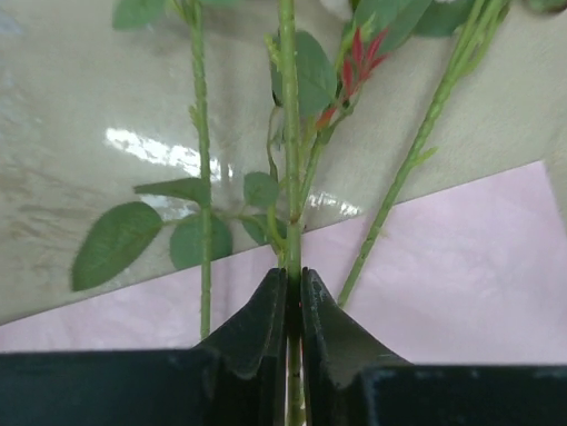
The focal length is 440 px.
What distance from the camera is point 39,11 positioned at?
0.24 meters

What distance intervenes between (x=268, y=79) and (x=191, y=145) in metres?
0.05

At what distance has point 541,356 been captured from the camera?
0.22 meters

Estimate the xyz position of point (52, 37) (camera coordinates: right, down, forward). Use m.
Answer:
(-0.125, -0.095, 0.242)

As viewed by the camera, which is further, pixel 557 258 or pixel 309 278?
pixel 557 258

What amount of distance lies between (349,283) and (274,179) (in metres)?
0.07

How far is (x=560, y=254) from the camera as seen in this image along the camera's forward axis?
22.1 cm

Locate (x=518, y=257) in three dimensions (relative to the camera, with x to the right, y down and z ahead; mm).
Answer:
(123, 23, 222)

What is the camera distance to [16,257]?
0.786 ft

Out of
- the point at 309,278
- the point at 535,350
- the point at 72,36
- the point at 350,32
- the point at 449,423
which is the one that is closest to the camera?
the point at 449,423

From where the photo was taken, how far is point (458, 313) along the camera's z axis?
8.79 inches

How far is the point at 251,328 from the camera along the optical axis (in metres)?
0.09

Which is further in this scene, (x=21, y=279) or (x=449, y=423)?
(x=21, y=279)

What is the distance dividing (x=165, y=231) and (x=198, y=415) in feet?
0.69

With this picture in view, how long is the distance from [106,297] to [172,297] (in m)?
0.04

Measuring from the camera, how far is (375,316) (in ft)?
0.74

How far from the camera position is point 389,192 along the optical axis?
0.730ft

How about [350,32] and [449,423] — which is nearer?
[449,423]

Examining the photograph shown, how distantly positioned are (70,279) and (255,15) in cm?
17.2

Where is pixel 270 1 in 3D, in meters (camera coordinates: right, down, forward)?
(-0.007, -0.112, 0.234)

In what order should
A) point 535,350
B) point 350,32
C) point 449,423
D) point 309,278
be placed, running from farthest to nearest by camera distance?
point 535,350 → point 350,32 → point 309,278 → point 449,423

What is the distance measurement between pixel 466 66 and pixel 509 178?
0.203 ft

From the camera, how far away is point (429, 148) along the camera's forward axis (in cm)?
21.8
